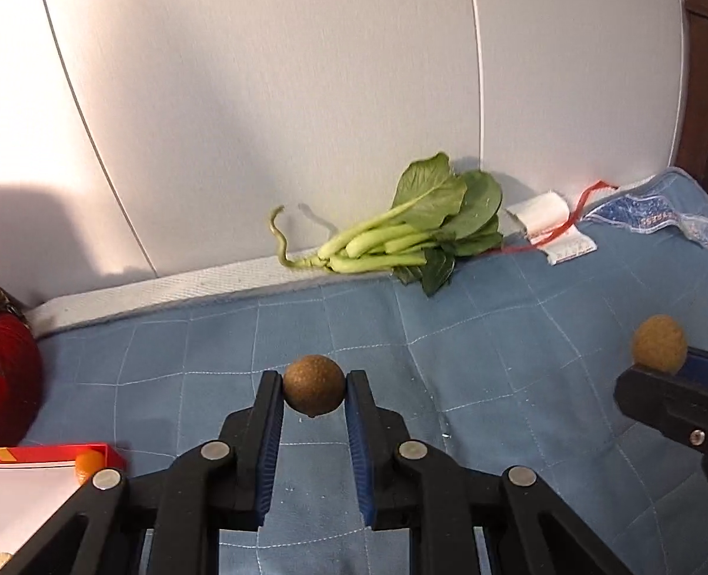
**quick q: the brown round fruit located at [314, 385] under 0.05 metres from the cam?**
nope

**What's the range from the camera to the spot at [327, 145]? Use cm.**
33.0 centimetres

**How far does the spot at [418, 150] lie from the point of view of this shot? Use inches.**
13.7 inches

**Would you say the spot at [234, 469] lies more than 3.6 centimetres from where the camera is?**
yep

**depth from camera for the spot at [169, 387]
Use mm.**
271 millimetres

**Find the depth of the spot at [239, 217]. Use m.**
0.362 metres

